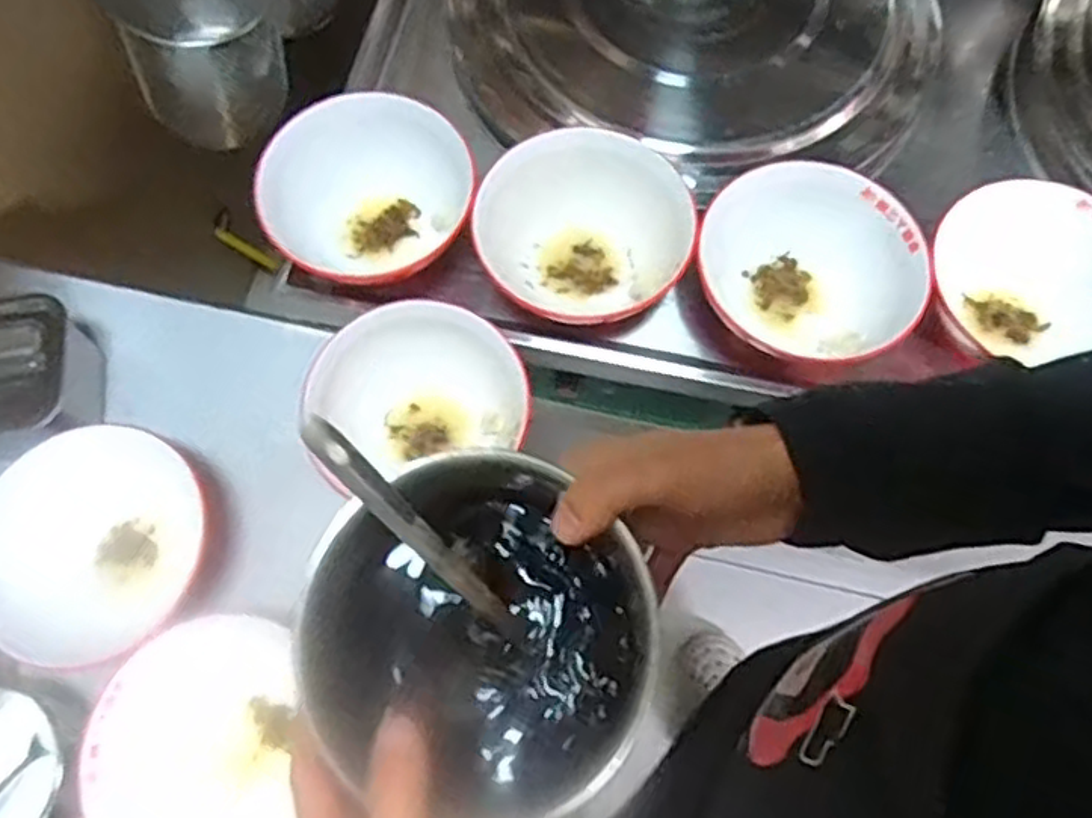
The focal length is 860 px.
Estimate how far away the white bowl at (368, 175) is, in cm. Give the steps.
Opposite edges: (252, 190), (475, 190)
Real span ≈ 18.7 cm
Span in pixels = 475 - 252 = 223 px
Depth = focal length · real span / span in pixels = 860 · 18.7 / 223 = 72.1 cm
